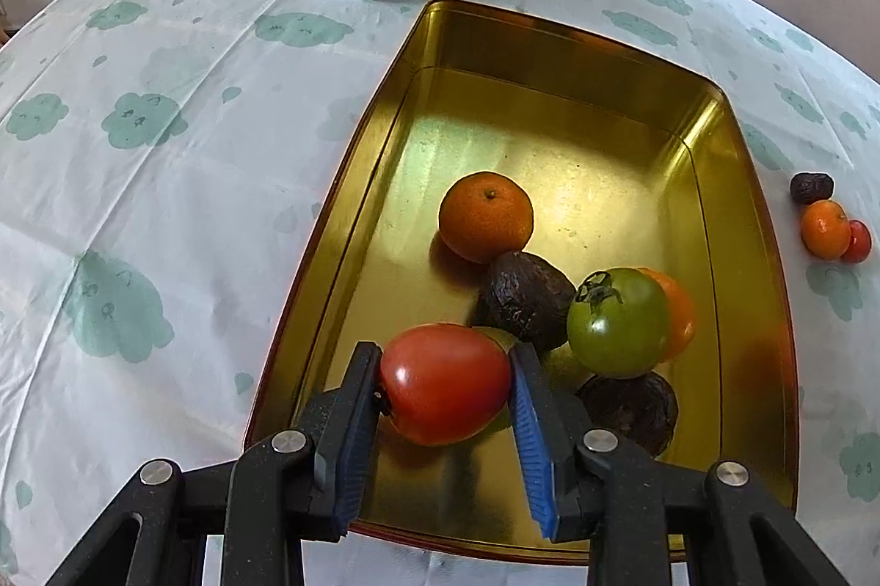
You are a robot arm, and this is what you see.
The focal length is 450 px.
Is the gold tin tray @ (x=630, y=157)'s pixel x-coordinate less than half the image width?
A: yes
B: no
B
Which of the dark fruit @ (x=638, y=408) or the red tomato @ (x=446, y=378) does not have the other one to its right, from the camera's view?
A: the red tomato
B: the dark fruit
B
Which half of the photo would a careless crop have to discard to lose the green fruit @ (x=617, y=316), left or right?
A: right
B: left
A
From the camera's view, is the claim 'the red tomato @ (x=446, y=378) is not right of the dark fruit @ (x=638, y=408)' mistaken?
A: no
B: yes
A
